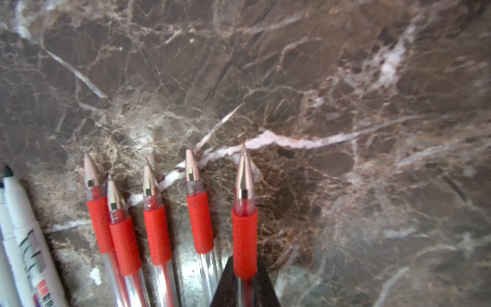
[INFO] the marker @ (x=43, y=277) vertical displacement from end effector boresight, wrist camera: down: 2.4 cm
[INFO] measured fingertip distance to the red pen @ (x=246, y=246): 2.8 cm
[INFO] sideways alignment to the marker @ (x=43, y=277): left: 12.2 cm
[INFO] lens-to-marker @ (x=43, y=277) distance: 10.5 cm
